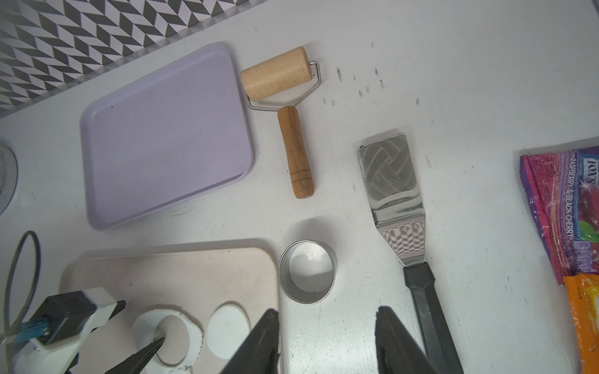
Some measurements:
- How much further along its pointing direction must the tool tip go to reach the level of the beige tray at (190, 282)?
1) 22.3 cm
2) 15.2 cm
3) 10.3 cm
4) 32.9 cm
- 2)
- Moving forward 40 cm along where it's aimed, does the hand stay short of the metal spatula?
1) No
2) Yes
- 1)
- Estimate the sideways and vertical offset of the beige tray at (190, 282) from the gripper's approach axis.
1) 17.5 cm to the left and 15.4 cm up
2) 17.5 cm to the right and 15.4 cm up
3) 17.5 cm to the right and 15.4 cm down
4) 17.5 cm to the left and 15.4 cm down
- 4)
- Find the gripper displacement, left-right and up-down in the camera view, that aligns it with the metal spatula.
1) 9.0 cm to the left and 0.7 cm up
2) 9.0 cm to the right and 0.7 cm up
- 2)
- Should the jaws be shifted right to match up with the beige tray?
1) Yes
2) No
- 2)
